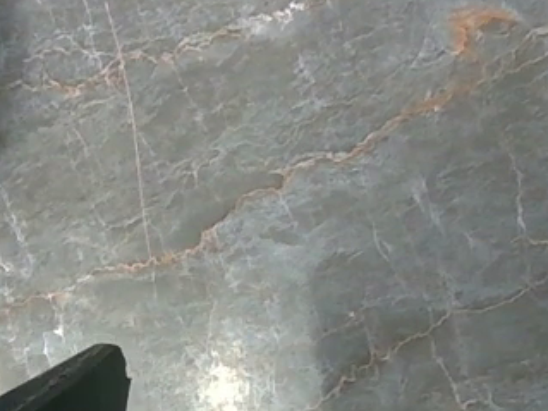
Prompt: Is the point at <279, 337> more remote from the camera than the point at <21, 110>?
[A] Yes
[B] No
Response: [B]

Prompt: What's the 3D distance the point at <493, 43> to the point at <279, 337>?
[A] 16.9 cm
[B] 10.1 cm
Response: [B]

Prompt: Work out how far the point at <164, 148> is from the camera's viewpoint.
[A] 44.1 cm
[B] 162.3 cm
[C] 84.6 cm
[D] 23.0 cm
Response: [D]

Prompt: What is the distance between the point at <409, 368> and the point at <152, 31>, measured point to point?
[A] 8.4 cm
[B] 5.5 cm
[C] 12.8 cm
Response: [C]

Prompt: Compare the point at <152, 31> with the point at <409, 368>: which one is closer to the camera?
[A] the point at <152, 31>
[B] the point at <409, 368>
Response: [B]

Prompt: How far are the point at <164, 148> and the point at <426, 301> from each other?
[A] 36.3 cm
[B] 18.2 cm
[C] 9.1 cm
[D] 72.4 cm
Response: [C]

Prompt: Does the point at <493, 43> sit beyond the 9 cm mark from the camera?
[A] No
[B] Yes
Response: [B]

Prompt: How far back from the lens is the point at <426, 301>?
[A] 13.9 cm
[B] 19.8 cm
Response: [B]

